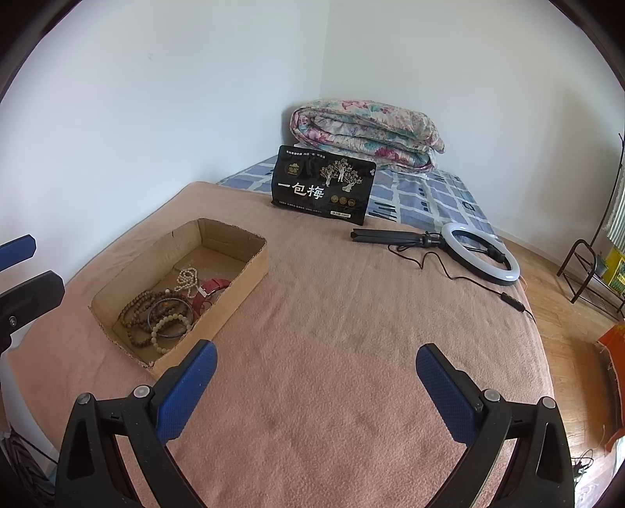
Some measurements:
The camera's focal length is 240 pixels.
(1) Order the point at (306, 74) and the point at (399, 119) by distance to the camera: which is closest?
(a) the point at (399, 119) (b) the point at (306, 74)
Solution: a
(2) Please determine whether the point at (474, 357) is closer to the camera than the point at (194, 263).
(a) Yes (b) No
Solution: a
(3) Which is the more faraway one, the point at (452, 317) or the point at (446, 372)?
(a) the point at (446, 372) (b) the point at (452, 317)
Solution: b
